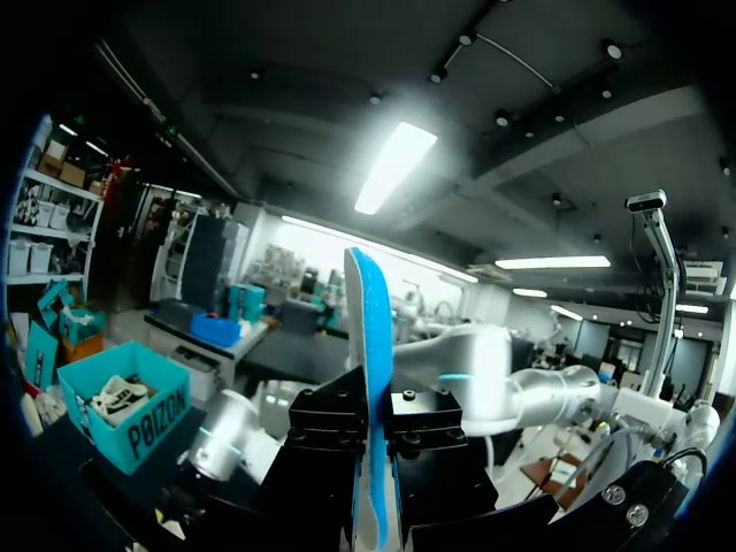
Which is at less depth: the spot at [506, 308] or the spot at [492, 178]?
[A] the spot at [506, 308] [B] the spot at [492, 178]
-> [B] the spot at [492, 178]
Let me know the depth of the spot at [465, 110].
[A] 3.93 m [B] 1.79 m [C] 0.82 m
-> [B] 1.79 m
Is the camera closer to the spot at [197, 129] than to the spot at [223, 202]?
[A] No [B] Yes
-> [B] Yes
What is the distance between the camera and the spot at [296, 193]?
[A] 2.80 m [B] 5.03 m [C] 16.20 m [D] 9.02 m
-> [B] 5.03 m
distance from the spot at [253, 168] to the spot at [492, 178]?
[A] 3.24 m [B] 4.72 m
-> [B] 4.72 m
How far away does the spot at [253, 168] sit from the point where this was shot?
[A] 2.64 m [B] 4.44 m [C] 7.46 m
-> [B] 4.44 m
